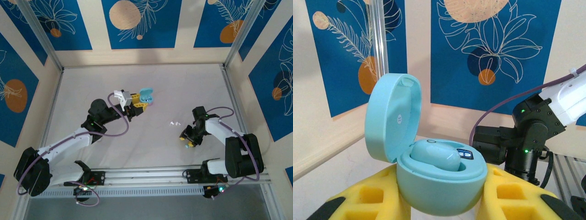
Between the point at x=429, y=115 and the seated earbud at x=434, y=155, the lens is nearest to the seated earbud at x=434, y=155.
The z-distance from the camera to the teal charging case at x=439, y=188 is 7 cm.
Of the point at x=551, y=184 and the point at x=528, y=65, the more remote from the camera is the point at x=528, y=65.
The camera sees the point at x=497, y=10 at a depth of 59 cm.
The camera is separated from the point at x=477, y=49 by 65 cm.
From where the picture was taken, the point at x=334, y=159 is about 61 cm away.
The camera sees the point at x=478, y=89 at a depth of 69 cm.
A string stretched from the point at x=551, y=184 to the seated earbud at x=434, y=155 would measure 58 cm.
